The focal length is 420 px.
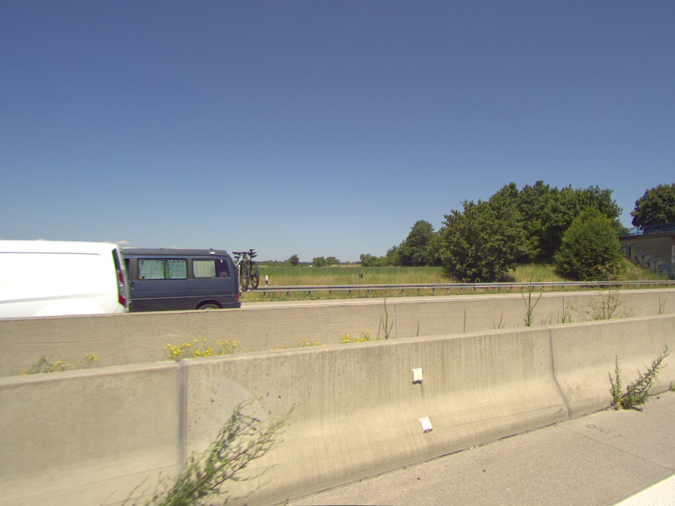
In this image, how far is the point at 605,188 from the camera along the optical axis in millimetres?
57935

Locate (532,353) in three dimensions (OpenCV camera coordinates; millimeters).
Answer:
(1927, 953, 4048)

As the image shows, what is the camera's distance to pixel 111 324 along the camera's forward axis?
4.29m

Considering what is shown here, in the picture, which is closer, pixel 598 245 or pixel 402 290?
pixel 402 290

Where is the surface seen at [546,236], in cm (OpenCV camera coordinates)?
(3165, -238, 6186)

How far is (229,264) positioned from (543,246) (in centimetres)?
6730

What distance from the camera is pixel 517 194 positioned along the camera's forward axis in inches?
2839

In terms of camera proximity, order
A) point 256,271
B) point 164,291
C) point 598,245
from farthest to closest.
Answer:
point 598,245
point 256,271
point 164,291

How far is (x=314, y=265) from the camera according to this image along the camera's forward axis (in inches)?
484

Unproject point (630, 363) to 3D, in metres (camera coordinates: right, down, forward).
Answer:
(3.47, 1.27, 4.82)

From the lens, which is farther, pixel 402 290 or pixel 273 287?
pixel 402 290

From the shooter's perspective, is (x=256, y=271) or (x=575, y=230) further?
(x=575, y=230)

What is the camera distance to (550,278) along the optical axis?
1366 inches

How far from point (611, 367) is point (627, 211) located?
74.4 metres

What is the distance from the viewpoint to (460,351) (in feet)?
11.8

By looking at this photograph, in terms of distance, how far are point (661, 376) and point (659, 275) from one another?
4977 centimetres

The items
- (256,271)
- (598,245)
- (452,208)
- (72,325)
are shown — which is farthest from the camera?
(598,245)

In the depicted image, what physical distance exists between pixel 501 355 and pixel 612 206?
64.9 m

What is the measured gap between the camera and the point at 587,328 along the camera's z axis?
4571mm

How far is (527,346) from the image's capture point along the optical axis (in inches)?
157

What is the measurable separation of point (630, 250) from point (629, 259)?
1542 millimetres

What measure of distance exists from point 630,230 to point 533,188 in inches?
703

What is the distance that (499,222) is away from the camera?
36.6m
